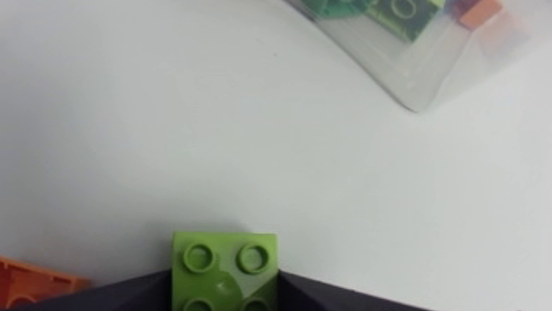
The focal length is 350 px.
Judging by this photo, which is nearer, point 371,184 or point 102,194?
point 102,194

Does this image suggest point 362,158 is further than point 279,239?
Yes

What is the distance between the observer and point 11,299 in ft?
0.271

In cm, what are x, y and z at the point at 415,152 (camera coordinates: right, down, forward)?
(6.5, -0.2, 15.4)

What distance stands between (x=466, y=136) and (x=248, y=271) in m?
0.141

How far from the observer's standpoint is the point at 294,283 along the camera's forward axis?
80 millimetres

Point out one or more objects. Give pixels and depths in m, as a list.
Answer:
- orange brick (22,282): 0.086 m
- green duplo brick (223,282): 0.090 m

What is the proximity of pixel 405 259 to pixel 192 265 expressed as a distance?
8.9cm

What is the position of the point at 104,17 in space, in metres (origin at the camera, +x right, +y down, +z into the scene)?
(-0.076, -0.065, 0.139)

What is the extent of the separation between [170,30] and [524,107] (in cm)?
22.8

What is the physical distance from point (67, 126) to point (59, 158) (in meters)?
0.013

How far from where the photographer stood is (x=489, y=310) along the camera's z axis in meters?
0.137

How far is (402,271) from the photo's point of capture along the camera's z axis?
0.132m

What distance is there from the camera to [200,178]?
123mm

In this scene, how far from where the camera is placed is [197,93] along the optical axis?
0.445 ft

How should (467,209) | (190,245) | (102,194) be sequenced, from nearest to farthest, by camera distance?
(190,245) < (102,194) < (467,209)

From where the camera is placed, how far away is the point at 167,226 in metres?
0.114

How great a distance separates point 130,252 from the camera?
4.23 inches
